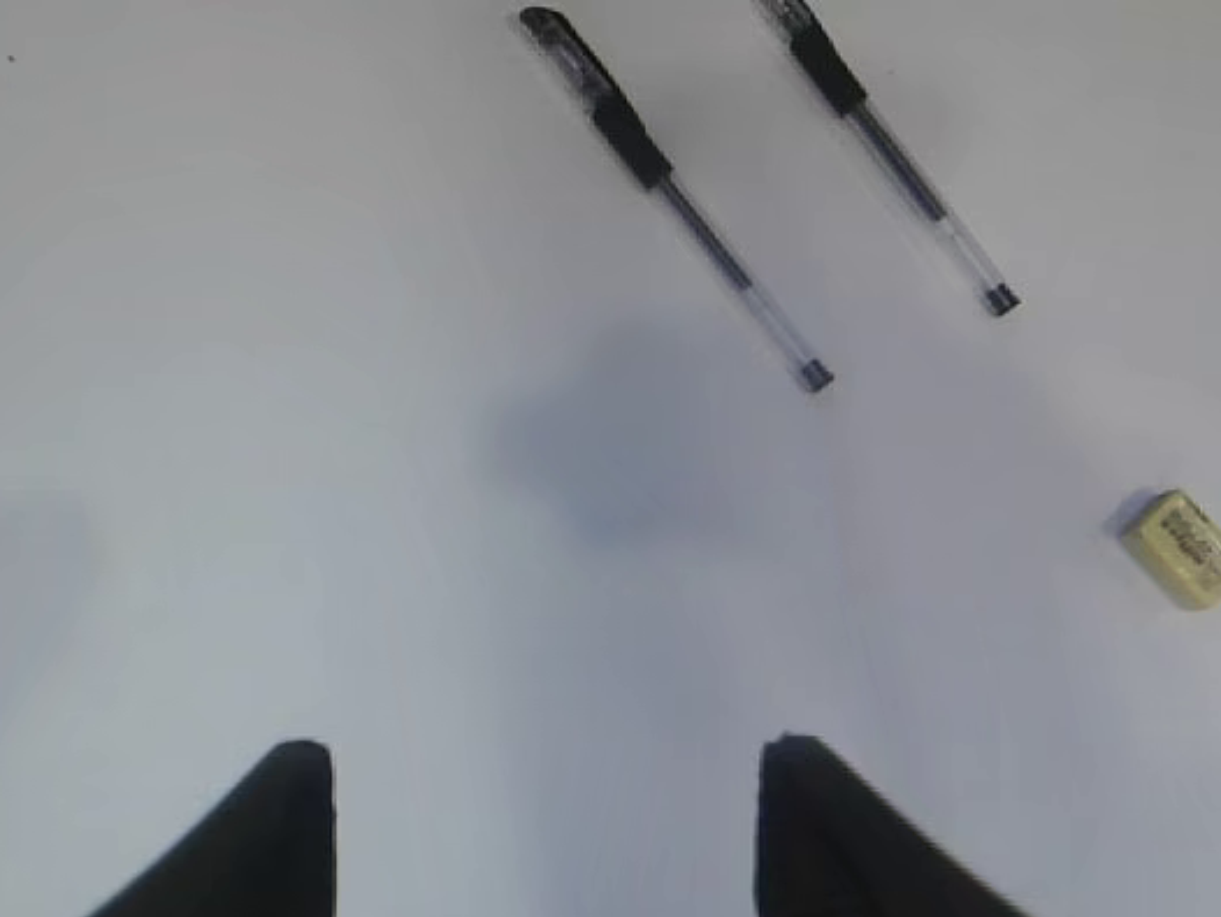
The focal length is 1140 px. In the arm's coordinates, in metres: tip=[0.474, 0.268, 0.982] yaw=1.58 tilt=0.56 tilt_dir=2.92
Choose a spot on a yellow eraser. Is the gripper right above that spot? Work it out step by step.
Yellow eraser: pixel (1173, 539)
Spot straight below the gripper: (431, 756)
Gap right in the image ~ 0.228 m
Gap up in the image ~ 0.069 m
Image right, in the arm's axes = (cos(yaw), sin(yaw)) = (cos(1.58), sin(1.58)) = (-0.009, 1.000)
Image up, in the arm's axes = (-sin(yaw), cos(yaw)) = (-1.000, -0.009)
Move = gap right * image right + gap up * image up = 0.228 * (-0.009, 1.000) + 0.069 * (-1.000, -0.009) = (-0.071, 0.227) m
Target = tip + move = (0.474, 0.268) + (-0.071, 0.227) = (0.403, 0.495) m
Length of the move = sqrt((-0.071)**2 + 0.227**2) = 0.238 m
Lined up (within 0.02 m)? 0.238 >= 0.02, so no
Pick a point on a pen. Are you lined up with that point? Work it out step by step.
Pen: pixel (586, 75)
Spot straight below the gripper: (431, 756)
Gap right in the image ~ 0.043 m
Gap up in the image ~ 0.212 m
Image right, in the arm's axes = (cos(yaw), sin(yaw)) = (cos(1.58), sin(1.58)) = (-0.009, 1.000)
Image up, in the arm's axes = (-sin(yaw), cos(yaw)) = (-1.000, -0.009)
Move = gap right * image right + gap up * image up = 0.043 * (-0.009, 1.000) + 0.212 * (-1.000, -0.009) = (-0.212, 0.041) m
Target = tip + move = (0.474, 0.268) + (-0.212, 0.041) = (0.262, 0.309) m
Length of the move = sqrt((-0.212)**2 + 0.041**2) = 0.216 m
Lined up (within 0.02 m)? 0.216 >= 0.02, so no
